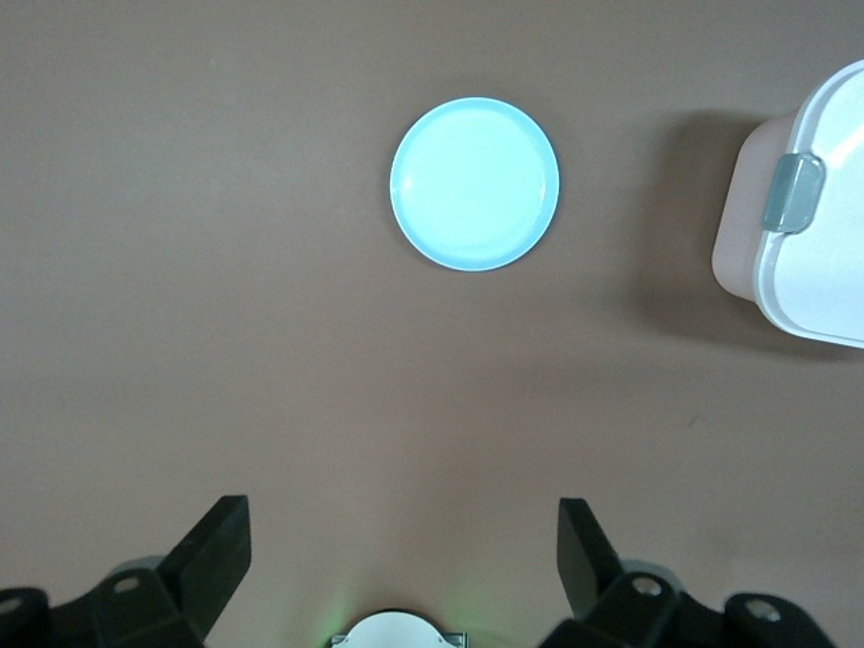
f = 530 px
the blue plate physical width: 185 mm
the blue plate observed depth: 585 mm
